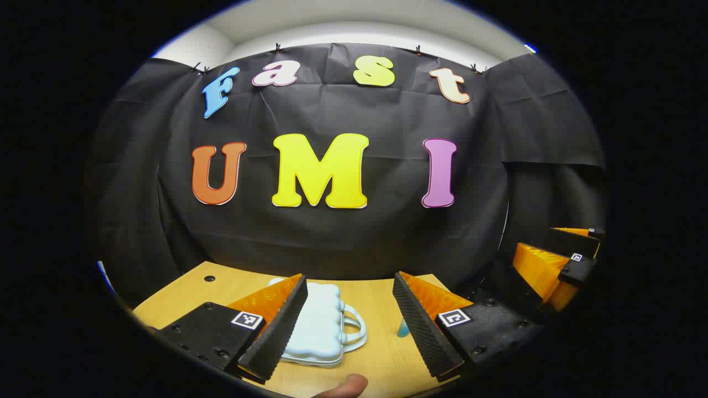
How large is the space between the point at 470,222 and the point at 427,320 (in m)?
0.693

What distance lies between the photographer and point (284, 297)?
9.3 cm

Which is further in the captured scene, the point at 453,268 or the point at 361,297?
the point at 453,268

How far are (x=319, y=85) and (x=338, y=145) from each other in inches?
12.30

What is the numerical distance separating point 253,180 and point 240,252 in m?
0.326

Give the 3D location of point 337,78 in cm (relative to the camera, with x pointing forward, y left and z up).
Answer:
(53.9, 6.4, 55.6)

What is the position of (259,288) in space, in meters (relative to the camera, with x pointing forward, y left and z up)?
(0.488, 0.333, -0.356)

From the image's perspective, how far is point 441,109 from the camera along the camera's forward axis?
1.892 feet

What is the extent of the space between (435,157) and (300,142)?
1.582ft

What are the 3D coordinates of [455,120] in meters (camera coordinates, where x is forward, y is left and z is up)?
(0.577, -0.434, 0.389)

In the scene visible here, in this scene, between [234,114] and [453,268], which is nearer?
[234,114]

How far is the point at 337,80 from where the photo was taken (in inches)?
21.28

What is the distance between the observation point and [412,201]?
58.2 cm

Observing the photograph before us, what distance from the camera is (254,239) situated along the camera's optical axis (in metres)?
0.562

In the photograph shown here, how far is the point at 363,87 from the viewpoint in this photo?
1.813ft

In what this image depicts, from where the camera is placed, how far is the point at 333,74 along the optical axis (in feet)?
1.755

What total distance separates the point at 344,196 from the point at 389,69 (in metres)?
0.659

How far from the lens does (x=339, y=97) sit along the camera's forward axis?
54.8cm

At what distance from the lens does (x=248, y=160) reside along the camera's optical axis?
0.542 m

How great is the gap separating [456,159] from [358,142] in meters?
0.386
